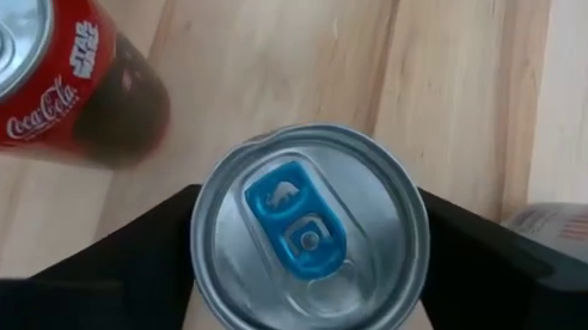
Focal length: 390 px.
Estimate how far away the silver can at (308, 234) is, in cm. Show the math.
Actual size ≈ 5.1 cm
Endpoints: (191, 234), (428, 234)
Size in pixels = 428 - 191 = 237 px
Distance from the camera = focal length · actual size / size in pixels = 390 · 5.1 / 237 = 8.4 cm
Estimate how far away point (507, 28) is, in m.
0.24
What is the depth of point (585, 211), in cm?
16.7
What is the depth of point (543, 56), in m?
0.23
